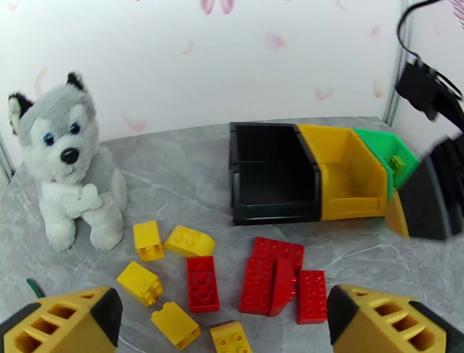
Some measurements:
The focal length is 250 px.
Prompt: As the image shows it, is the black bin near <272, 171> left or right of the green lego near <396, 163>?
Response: left

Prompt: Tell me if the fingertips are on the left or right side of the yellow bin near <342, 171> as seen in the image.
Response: left

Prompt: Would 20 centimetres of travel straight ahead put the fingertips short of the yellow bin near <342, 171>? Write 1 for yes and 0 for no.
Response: 1

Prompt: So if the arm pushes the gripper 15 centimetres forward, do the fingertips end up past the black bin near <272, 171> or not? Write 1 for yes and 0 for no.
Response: 0

